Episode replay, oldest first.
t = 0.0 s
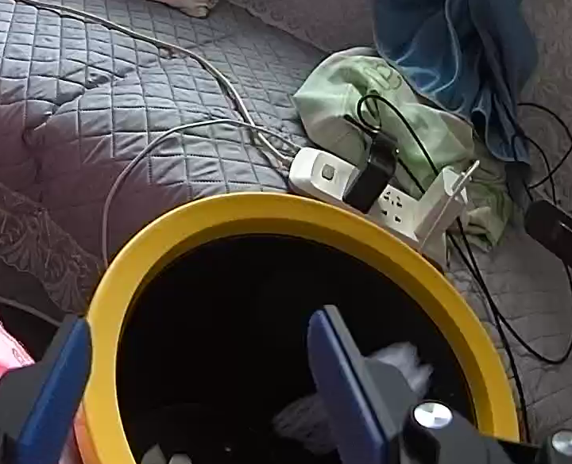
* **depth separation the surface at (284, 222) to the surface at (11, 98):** 0.127 m
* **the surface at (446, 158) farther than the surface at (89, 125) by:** 0.118 m
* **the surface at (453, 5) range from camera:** 0.698 m
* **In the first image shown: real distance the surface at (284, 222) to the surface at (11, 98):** 0.352 m
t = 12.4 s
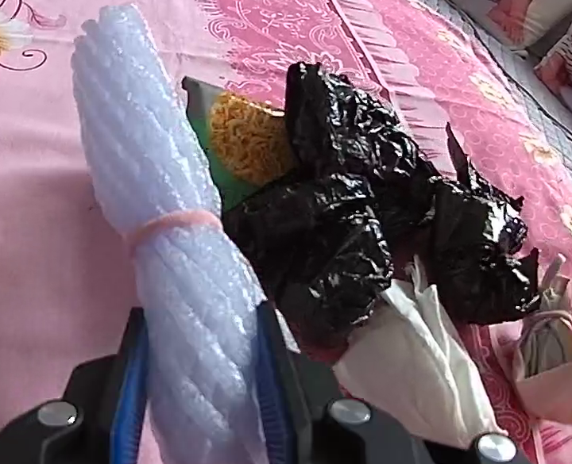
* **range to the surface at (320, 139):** 0.194 m
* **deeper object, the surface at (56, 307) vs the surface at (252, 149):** the surface at (252, 149)
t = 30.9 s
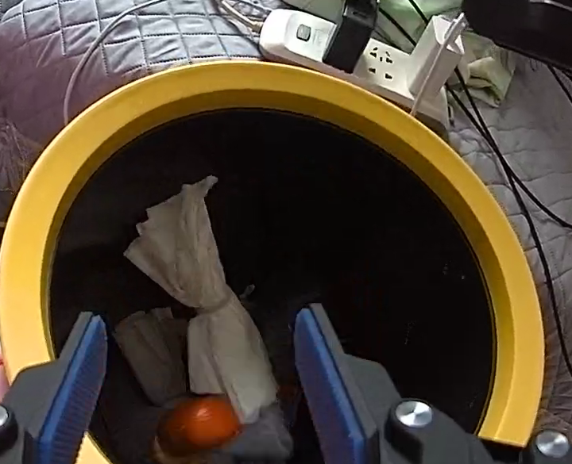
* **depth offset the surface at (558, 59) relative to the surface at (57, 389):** 0.028 m
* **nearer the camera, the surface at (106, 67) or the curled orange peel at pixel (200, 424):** the curled orange peel at pixel (200, 424)
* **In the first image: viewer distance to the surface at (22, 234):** 0.527 m
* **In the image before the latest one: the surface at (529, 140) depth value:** 0.390 m
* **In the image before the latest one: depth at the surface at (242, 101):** 0.209 m
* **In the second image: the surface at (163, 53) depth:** 0.302 m
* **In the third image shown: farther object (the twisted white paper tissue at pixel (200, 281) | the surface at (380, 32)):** the surface at (380, 32)
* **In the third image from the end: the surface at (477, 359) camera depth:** 0.319 m
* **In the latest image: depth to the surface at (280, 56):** 0.427 m
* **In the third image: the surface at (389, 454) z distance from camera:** 0.078 m
